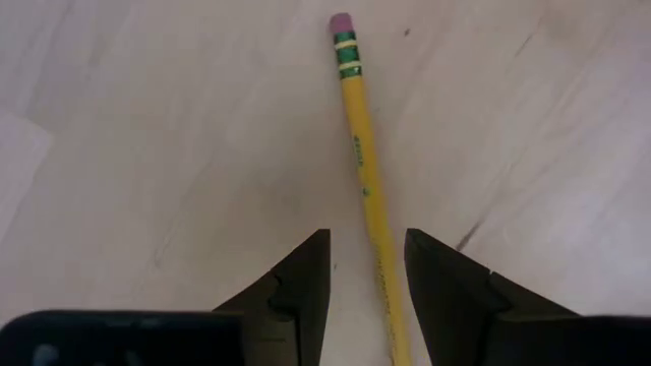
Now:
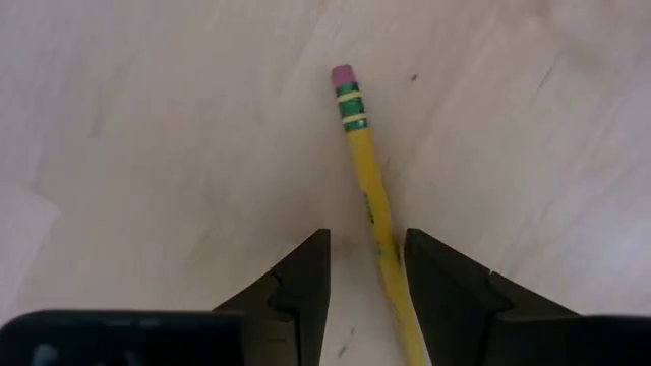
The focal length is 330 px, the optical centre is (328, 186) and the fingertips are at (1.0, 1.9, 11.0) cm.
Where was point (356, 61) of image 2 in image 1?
[355, 11]
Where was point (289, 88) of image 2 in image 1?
[289, 35]
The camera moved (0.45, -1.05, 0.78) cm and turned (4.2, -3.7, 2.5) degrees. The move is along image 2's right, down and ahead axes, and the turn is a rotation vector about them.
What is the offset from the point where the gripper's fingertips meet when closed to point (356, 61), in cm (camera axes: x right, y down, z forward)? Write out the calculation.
Same point in image 1: (355, 11)
Lens distortion: small
Without the rotation = (355, 11) rotated by (-4.2, 3.7, -2.5) degrees = (368, 38)
Parallax in y = 38 − 61 = -23 px
Pixels from centre = 38 − 186 = -148 px
Depth = (focal length × move down − pixels from centre × move ahead) / parallax = (330 × (-1.05) − (-148) × 0.78) / (-23) = (-346.5 − (-115.44)) / (-23) = -231.06 / (-23) = 10.0 cm
Right of the camera = (x − centre x) × depth / focal length = (356 − 328) × 10.0 / 330 = 0.8 cm
Down from the camera = (y − centre y) × depth / focal length = (61 − 186) × 10.0 / 330 = -3.8 cm
From the fingertips = (right, down, depth) − fingertips = (0.8, -3.8, 10.0) − (1.0, 1.9, 11.0) = (-0.2, -5.7, -1.0) cm
Between the fingers? no
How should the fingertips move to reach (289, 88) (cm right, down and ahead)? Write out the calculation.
Same point in image 1: (289, 35)
Lens distortion: small, but the shift is too small to rely on once the turn is undone
Depth ≈ 10.4 cm
Right of the camera = (x − centre x) × depth / focal length = (289 − 328) × 10.4 / 330 = -1.2 cm
Down from the camera = (y − centre y) × depth / focal length = (88 − 186) × 10.4 / 330 = -3.1 cm
From the fingertips = (right, down, depth) − fingertips = (-1.2, -3.1, 10.4) − (1.0, 1.9, 11.0) = (-2.2, -5.0, -0.6) cm
Between the fingers? no
